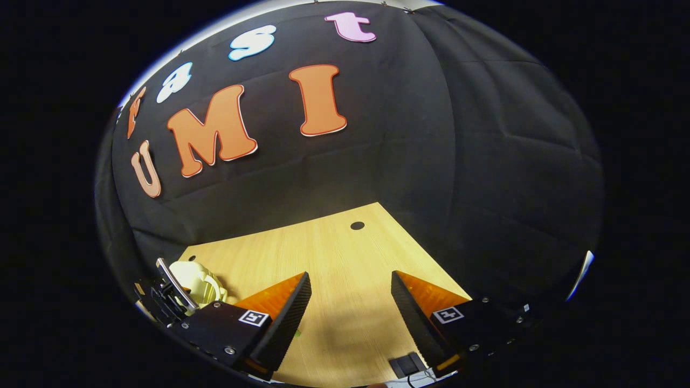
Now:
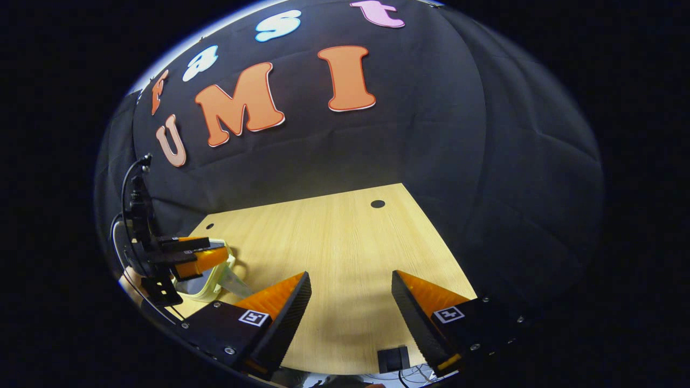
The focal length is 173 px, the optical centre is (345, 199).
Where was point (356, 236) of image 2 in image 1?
[343, 261]
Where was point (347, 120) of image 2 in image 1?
[320, 145]
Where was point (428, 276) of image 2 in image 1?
hidden
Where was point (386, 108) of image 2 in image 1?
[357, 129]
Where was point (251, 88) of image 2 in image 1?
[222, 113]
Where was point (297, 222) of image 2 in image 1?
[280, 252]
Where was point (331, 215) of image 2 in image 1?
[314, 242]
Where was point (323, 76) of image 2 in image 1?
[295, 99]
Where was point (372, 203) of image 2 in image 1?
[351, 226]
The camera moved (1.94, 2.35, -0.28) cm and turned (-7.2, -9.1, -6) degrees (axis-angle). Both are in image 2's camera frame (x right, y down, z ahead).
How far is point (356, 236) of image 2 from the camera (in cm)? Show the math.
In image 1: (343, 261)
Lens distortion: too large to triangulate
Depth: about 49.4 cm
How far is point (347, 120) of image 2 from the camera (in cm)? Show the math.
In image 1: (320, 145)
Lens distortion: too large to triangulate
Depth: about 54.5 cm
